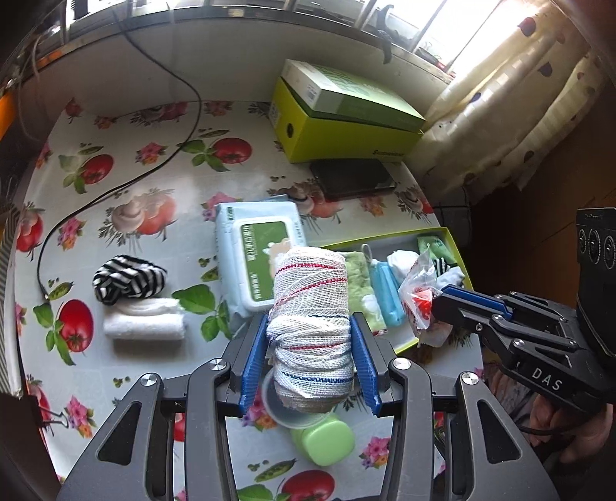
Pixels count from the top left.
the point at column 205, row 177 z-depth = 31 cm.
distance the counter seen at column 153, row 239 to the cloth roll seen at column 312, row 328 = 26 cm.
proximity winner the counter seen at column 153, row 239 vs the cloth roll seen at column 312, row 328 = The cloth roll.
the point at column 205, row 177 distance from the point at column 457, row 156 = 54 cm.
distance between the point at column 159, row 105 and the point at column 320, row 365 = 51 cm.
